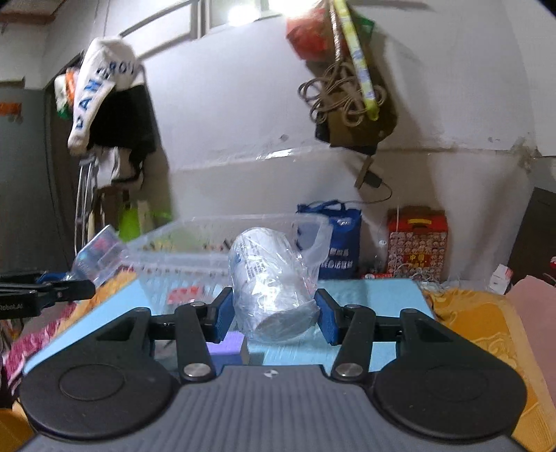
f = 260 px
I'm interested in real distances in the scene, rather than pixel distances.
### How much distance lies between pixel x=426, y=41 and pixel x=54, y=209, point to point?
About 120.7 in.

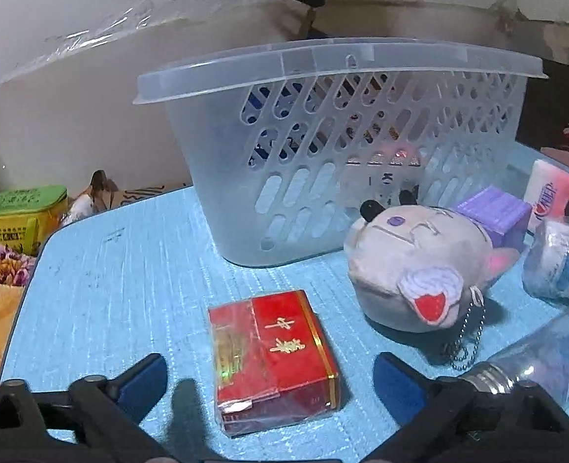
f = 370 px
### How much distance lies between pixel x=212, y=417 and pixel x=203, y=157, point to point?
About 5.1 in.

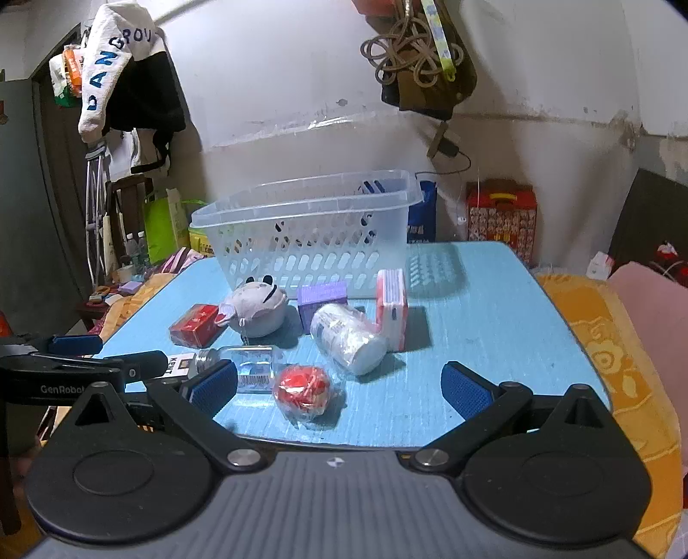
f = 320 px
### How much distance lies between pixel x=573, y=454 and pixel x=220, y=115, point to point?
About 54.5 in.

